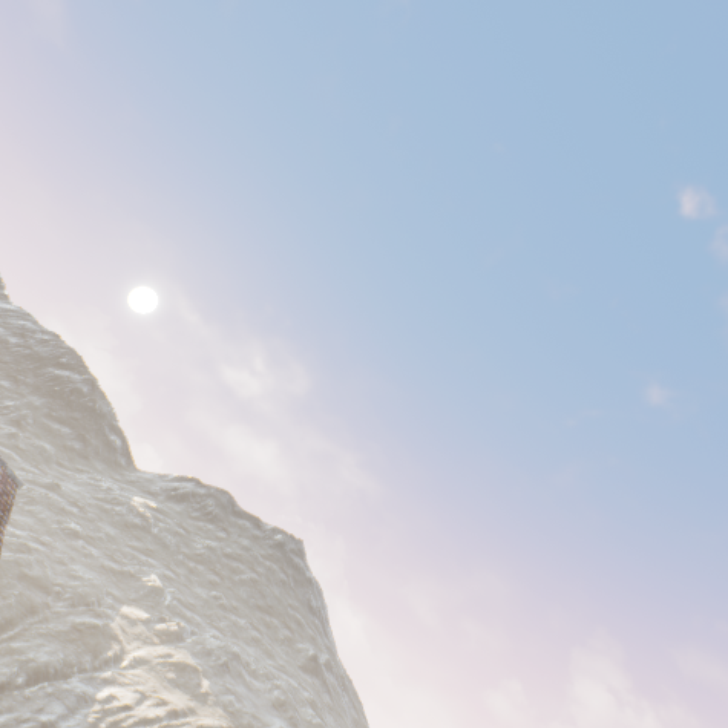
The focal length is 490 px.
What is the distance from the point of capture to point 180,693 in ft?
172

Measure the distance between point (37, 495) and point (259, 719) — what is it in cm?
4300

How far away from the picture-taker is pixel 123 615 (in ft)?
197

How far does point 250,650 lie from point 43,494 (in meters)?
39.0

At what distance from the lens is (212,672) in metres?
61.0

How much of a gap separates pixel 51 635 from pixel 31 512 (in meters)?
26.5

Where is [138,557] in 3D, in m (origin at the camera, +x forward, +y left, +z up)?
(79.44, 35.07, -29.60)

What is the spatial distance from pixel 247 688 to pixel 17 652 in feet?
102

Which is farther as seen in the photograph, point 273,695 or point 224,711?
point 273,695

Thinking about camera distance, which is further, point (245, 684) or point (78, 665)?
point (245, 684)

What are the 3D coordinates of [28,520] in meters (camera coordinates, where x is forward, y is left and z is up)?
(64.73, 42.63, -19.43)

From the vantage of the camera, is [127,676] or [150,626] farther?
[150,626]

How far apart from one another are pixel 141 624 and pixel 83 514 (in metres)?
25.5

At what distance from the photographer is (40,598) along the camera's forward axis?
167 feet

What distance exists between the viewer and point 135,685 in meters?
48.3

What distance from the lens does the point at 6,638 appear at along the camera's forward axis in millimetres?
42765

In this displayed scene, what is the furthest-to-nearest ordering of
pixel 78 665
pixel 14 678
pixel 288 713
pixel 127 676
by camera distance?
pixel 288 713 → pixel 127 676 → pixel 78 665 → pixel 14 678

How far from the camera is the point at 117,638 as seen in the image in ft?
176

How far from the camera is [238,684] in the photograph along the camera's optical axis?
6280cm

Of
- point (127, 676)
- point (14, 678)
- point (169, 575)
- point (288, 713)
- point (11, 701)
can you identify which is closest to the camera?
point (11, 701)

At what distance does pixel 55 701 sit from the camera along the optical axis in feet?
130

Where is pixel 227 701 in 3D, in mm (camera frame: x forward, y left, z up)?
(56660, 14894, -36665)

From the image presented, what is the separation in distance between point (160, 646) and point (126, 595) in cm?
1030
